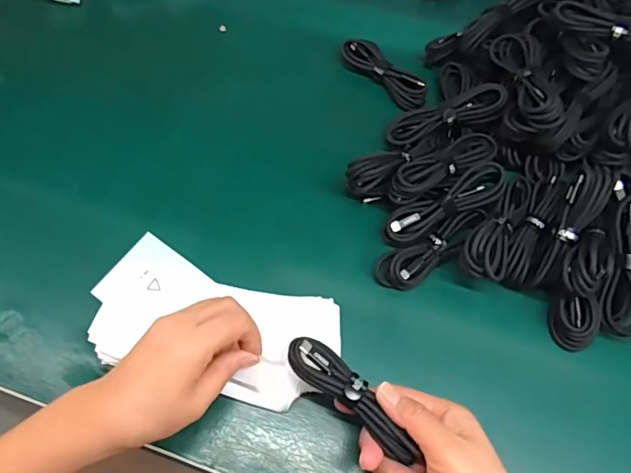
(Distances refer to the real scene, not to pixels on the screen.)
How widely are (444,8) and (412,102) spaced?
0.172 meters

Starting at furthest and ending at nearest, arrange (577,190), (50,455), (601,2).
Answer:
(601,2), (577,190), (50,455)

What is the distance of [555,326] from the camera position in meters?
0.425

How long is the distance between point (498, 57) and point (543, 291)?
22.9cm

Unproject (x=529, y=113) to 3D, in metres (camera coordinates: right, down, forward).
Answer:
(0.182, -0.106, 0.435)

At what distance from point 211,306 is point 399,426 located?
14.7cm

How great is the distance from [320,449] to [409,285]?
0.151 metres

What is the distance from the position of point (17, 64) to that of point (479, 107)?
0.529m

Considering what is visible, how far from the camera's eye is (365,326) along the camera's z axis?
44.2cm

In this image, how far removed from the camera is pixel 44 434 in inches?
10.93

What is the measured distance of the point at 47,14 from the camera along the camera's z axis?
556 millimetres

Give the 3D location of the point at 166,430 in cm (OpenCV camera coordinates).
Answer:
(-9.7, 12.6, 30.5)

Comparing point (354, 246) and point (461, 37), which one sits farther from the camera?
point (461, 37)

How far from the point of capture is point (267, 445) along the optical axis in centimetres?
36.9

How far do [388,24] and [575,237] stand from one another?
33.2 centimetres

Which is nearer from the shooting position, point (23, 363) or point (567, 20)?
point (23, 363)

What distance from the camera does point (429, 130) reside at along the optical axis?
1.566 ft

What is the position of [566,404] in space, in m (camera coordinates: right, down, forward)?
(0.211, 0.143, 0.436)

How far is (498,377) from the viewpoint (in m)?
0.437

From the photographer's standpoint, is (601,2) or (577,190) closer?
(577,190)

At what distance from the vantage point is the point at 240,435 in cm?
36.9

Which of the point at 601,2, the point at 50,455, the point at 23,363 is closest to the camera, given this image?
the point at 50,455

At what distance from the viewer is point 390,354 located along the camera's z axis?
0.435 meters
